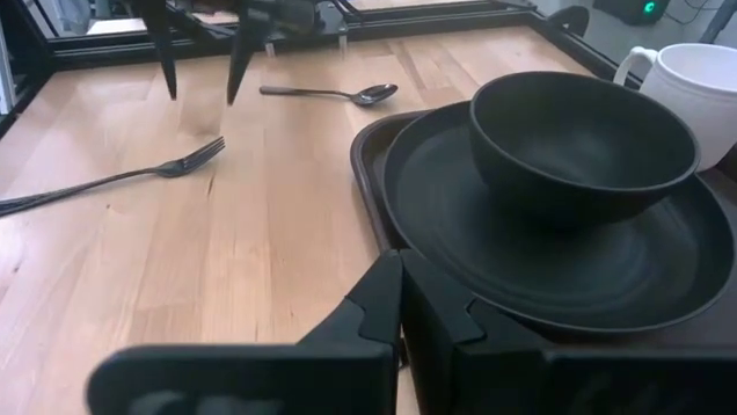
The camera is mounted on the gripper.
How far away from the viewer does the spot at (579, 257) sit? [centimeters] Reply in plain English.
In camera coordinates, the spot at (579, 257) has a depth of 27 cm.

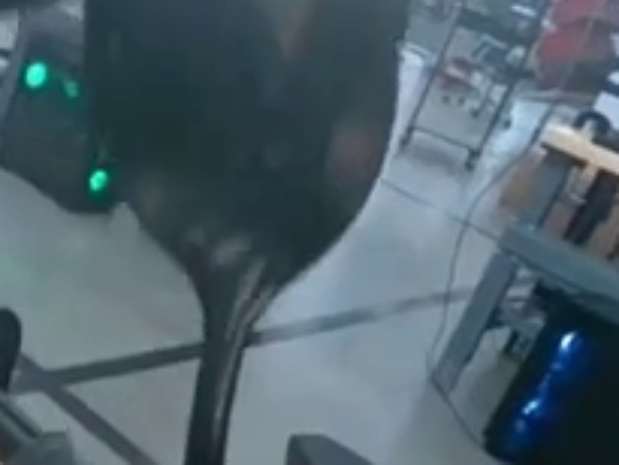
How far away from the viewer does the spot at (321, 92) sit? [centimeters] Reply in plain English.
In camera coordinates, the spot at (321, 92) has a depth of 11 cm.

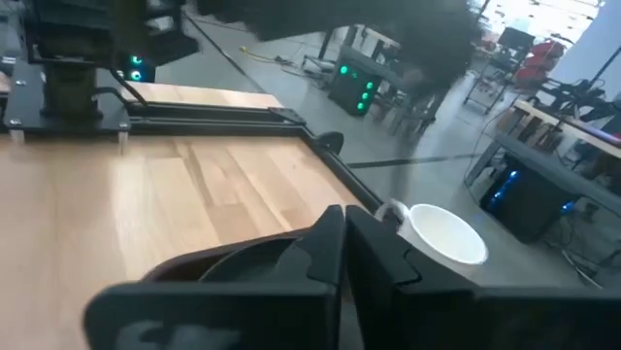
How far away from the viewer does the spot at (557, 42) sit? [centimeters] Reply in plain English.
In camera coordinates, the spot at (557, 42) has a depth of 343 cm.

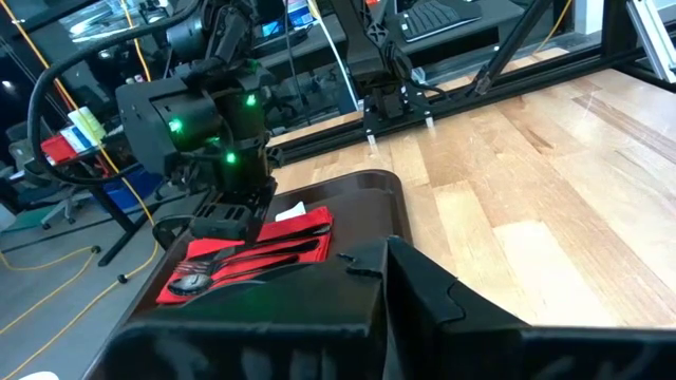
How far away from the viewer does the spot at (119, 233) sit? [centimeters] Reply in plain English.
In camera coordinates, the spot at (119, 233) has a depth of 301 cm.

